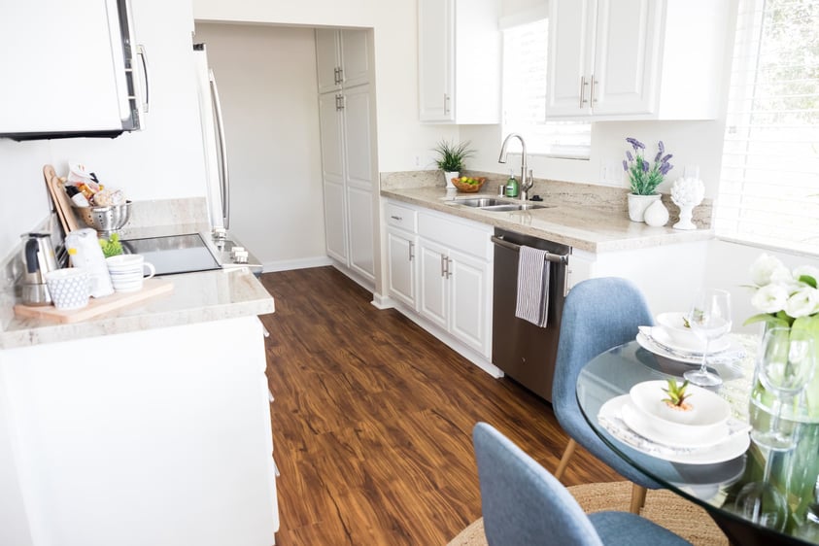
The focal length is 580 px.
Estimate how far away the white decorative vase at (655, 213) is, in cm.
277.5
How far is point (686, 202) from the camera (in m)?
2.670
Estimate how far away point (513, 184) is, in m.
3.879
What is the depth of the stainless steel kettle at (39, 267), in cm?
161.4
